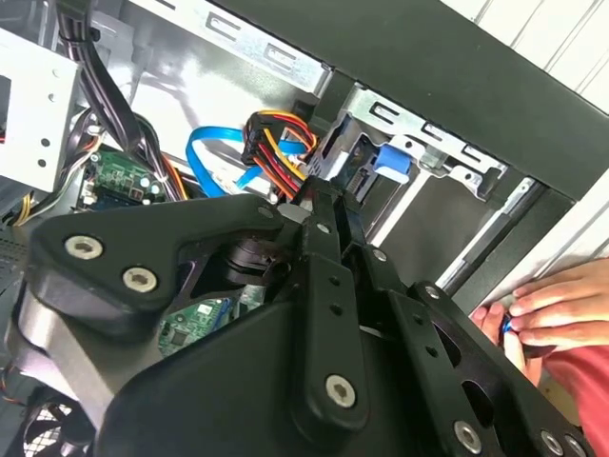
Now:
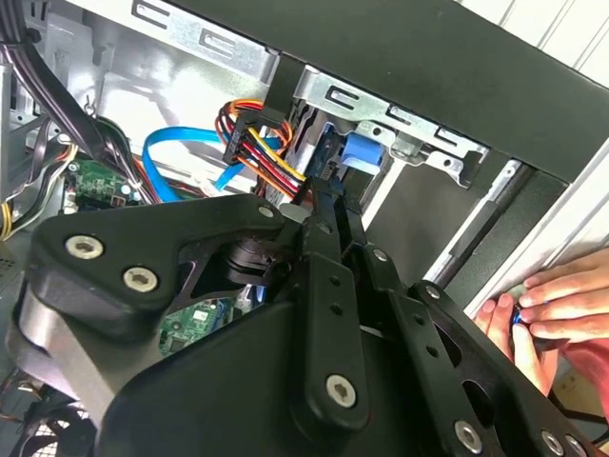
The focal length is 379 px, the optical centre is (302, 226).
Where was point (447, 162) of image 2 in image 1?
[468, 176]
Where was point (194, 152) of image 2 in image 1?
[213, 150]
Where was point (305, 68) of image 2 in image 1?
[354, 84]
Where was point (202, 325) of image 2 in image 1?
[205, 318]
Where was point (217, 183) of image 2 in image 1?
[238, 182]
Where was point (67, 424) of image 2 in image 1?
[68, 410]
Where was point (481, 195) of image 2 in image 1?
[497, 208]
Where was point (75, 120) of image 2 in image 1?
[122, 116]
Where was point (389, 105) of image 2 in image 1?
[425, 122]
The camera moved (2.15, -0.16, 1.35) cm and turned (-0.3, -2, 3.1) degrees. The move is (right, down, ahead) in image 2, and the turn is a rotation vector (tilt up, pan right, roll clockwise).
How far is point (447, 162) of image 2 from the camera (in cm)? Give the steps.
Match in image 1: (468, 176)
Lens distortion: small
Without the rotation = (468, 176) rotated by (0.3, 2, -3.1) degrees = (481, 164)
Disparity in x = 481 - 447 = 34 px
Pixels from centre = 481 - 302 = 179 px
Depth = (focal length * move right - pixels from centre * move ahead) / disparity = (379 * 2.15 - 179 * 1.35) / 34 = (814.85 - 241.65) / 34 = 573.2 / 34 = 16.9 cm
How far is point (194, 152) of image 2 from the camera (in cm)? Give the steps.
Match in image 1: (213, 150)
Lens distortion: small
Without the rotation = (213, 150) rotated by (0.3, 2, -3.1) degrees = (223, 153)
Disparity in x = 223 - 194 = 29 px
Pixels from centre = 223 - 302 = -79 px
Depth = (focal length * move right - pixels from centre * move ahead) / disparity = (379 * 2.15 - (-79) * 1.35) / 29 = (814.85 - (-106.65)) / 29 = 921.5 / 29 = 31.8 cm
